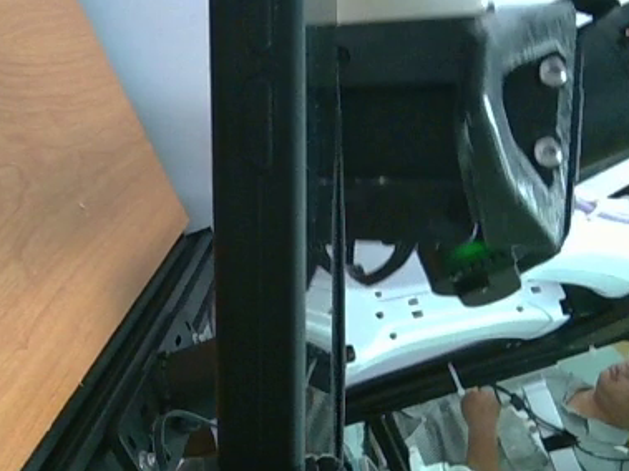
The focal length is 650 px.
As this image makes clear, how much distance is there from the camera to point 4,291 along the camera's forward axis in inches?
14.98

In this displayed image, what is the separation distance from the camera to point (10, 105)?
46.8cm

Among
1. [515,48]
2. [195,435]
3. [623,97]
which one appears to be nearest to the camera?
[515,48]

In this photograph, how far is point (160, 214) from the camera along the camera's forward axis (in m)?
0.677

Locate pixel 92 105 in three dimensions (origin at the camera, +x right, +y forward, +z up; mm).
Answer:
(-215, 614, 126)

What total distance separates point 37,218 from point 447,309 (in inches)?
12.19

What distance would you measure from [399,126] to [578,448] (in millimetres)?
755

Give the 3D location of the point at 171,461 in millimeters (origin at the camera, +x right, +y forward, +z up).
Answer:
(-108, 475, -171)

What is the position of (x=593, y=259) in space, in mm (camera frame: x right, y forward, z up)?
(172, 420, -15)

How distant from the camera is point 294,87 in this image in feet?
0.246

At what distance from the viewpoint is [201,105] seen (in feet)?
2.460

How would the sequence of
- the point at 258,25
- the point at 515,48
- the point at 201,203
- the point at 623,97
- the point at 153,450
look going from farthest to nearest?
the point at 201,203
the point at 153,450
the point at 623,97
the point at 515,48
the point at 258,25

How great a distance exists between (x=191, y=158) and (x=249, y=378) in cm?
71.5

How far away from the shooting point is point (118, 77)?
2.421 ft

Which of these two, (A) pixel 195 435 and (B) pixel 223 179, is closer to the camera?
(B) pixel 223 179

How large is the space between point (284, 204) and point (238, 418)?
2.6cm

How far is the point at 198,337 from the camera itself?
61.8 centimetres

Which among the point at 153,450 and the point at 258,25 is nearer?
the point at 258,25

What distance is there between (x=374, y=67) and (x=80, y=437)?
0.313 metres

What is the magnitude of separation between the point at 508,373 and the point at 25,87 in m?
0.602

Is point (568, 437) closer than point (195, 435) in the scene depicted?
No

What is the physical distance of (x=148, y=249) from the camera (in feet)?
2.014

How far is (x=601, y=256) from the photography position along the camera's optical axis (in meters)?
0.420
